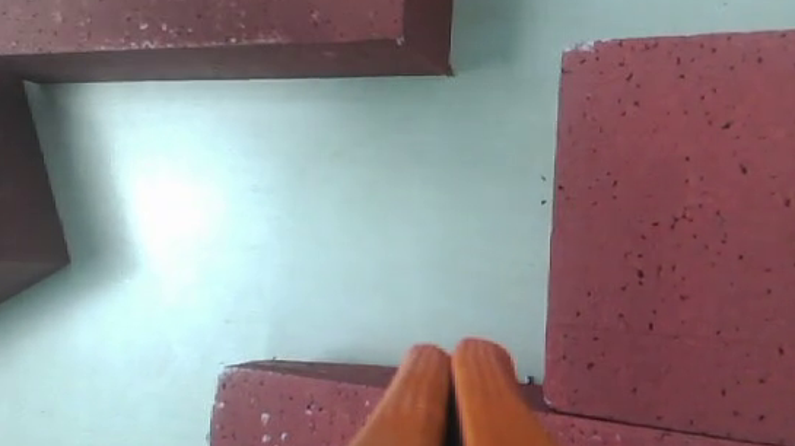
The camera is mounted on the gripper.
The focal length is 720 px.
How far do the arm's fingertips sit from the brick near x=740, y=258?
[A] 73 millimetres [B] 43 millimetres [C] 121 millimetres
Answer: [C] 121 millimetres
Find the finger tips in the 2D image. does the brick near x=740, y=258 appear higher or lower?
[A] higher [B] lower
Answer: [A] higher
